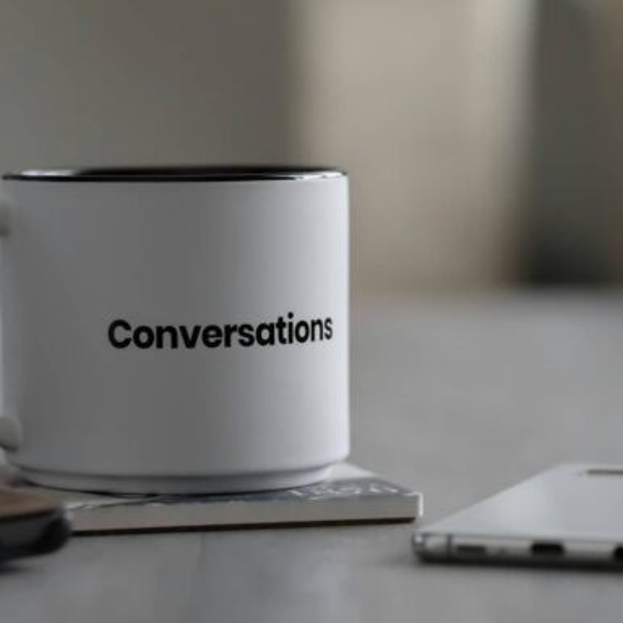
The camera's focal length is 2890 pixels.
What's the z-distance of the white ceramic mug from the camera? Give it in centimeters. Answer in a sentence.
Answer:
I'd say 72.1 cm.
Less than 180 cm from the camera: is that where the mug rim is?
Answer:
Yes
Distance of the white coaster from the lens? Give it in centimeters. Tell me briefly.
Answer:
71.8 cm, roughly.
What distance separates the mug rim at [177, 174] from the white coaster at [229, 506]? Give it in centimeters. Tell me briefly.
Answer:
Looks like 10.3 cm.
